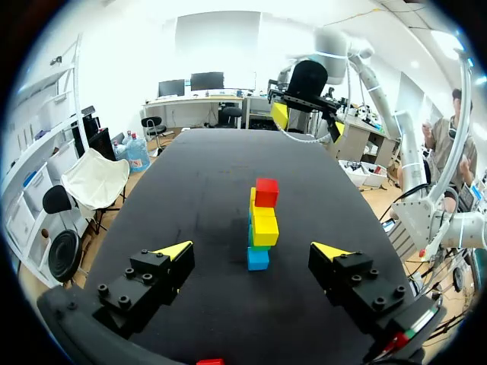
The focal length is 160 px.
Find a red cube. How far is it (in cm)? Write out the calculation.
Position in the image: (268, 186)
Endpoints: (266, 207), (267, 179)
Apparent size = √((267 − 266)² + (207 − 179)²) = 28 px
Actual size ≈ 4.1 cm
Depth = focal length × actual size / apparent size = 160 × 4.1 / 28 = 23.4 cm
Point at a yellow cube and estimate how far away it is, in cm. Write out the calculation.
Position in the image: (264, 226)
Endpoints: (265, 216), (265, 245)
Apparent size = 245 − 216 = 29 px
Actual size ≈ 4.0 cm
Depth = focal length × actual size / apparent size = 160 × 4.0 / 29 = 22.1 cm
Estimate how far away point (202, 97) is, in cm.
215.9
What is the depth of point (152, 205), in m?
0.329
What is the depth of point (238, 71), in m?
2.504
